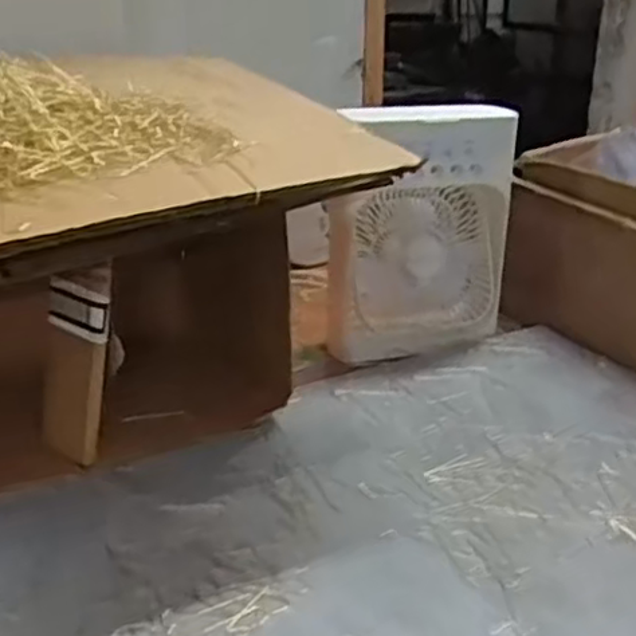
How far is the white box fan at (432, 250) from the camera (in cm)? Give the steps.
Edges: (420, 106), (420, 353)
Physical span ≈ 26.0 cm
Apparent span = 353 - 106 = 247 px
Focal length ≈ 850 px
Distance = focal length * physical span / apparent span = 850 * 26.0 / 247 = 89.5 cm
